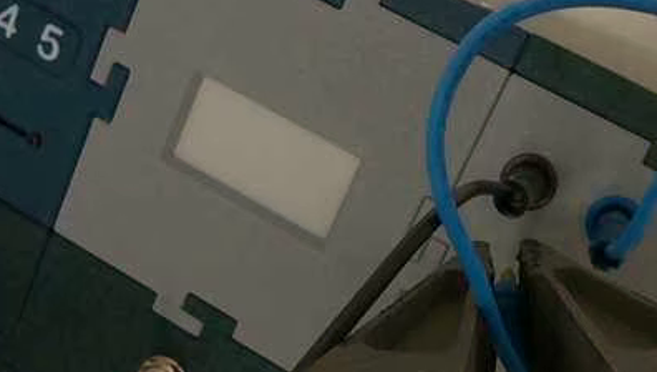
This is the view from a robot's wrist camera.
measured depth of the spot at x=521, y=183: 16.0 cm.
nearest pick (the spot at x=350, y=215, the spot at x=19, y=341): The spot at x=350, y=215.
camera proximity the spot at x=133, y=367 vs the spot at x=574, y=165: The spot at x=574, y=165.
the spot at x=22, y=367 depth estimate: 23.0 cm.
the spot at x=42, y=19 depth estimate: 20.8 cm.
